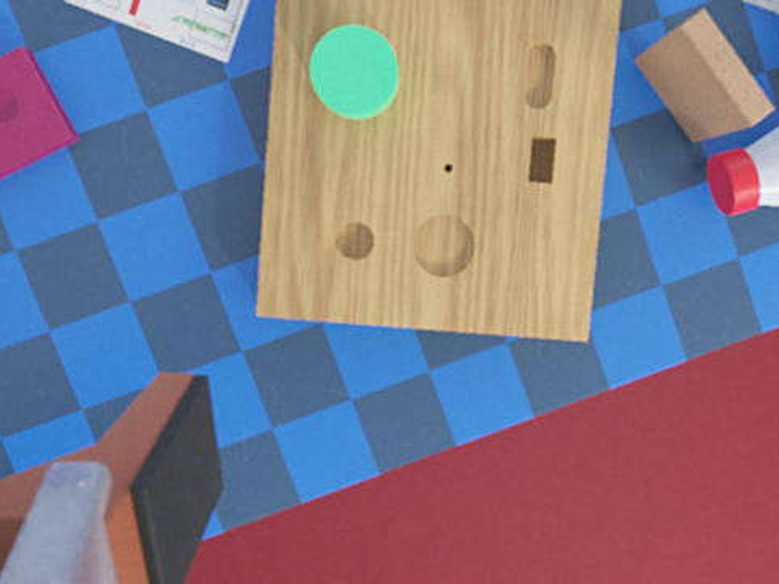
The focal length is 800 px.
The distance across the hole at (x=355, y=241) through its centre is 2 cm.
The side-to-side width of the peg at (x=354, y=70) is 4 cm.
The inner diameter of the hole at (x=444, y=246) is 3 cm.
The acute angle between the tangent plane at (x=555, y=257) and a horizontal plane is 0 deg.
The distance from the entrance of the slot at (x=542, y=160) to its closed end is 2 cm.
